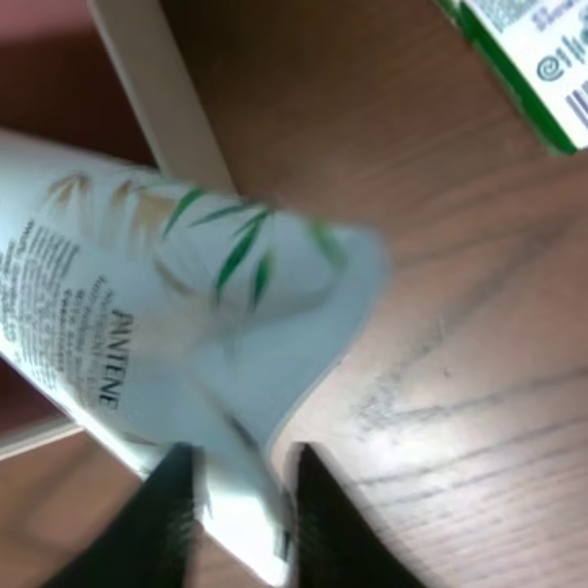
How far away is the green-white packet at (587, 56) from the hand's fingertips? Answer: Approximately 16.5 cm.
